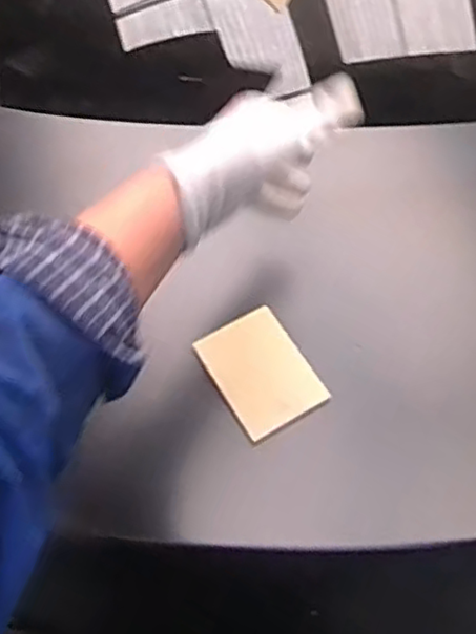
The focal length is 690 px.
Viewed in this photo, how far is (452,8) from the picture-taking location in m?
1.894

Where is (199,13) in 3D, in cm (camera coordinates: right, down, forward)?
(-12.6, -98.6, 219.5)

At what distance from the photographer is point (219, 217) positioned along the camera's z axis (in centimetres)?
46.2

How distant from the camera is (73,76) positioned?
146.4 cm

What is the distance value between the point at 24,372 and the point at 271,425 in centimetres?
25.5

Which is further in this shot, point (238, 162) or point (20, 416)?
point (238, 162)

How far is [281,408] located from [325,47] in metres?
1.428

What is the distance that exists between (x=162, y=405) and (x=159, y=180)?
31.6cm

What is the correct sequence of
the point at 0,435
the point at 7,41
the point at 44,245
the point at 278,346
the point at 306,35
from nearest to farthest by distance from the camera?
the point at 0,435, the point at 44,245, the point at 278,346, the point at 7,41, the point at 306,35

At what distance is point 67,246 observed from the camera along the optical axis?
0.380m

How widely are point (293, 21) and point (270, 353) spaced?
1.411m

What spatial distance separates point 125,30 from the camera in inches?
63.51

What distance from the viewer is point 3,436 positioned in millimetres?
342

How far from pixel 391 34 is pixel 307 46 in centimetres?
29.2

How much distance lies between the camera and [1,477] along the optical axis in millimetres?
335

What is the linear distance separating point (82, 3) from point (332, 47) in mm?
644

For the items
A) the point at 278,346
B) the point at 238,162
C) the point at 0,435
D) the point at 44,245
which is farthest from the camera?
the point at 278,346

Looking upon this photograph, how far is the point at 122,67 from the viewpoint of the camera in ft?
5.207

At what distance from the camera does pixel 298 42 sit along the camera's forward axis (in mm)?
1772

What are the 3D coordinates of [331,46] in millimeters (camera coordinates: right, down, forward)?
(242, -702, 1758)

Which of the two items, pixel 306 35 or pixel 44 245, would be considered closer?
pixel 44 245

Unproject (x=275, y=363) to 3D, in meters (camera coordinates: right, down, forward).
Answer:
(0.032, 0.039, 0.593)
